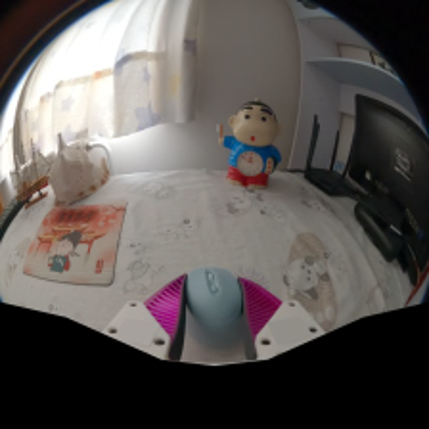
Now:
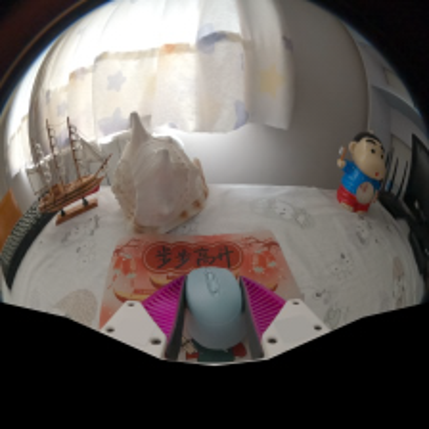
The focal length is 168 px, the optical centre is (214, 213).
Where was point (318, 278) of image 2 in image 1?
[142, 234]
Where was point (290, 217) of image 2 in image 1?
[153, 192]
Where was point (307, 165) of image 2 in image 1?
[222, 154]
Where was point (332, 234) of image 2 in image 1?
[187, 203]
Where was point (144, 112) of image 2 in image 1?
[85, 125]
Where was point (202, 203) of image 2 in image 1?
[97, 188]
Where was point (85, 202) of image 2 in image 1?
[40, 193]
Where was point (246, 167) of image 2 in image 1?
[162, 162]
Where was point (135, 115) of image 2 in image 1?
[59, 135]
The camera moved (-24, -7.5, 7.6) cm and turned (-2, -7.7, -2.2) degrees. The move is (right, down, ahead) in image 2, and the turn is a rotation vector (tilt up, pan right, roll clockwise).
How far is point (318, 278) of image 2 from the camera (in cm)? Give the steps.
Match in image 1: (142, 234)
Lens distortion: too large to triangulate
Depth by eye: about 19.9 cm
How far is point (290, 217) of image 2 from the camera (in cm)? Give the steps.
Match in image 1: (153, 192)
Lens distortion: too large to triangulate
Depth by eye: about 30.8 cm
